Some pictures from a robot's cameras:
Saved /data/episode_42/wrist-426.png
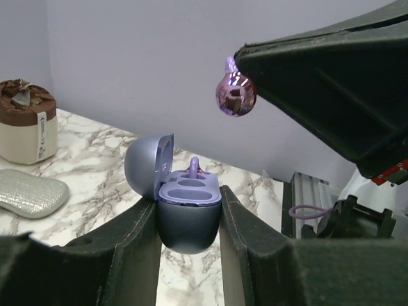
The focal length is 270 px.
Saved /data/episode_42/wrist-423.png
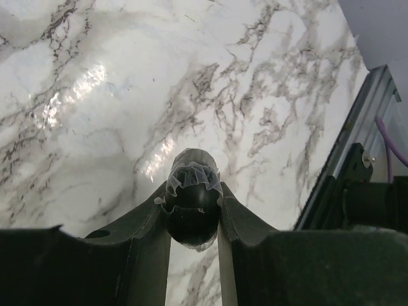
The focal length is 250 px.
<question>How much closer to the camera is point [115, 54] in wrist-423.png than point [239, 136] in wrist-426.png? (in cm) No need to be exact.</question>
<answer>53cm</answer>
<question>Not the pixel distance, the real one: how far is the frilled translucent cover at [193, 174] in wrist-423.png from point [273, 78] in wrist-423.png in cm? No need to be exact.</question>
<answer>23cm</answer>
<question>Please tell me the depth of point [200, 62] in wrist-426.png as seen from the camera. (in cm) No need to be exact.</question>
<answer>66cm</answer>
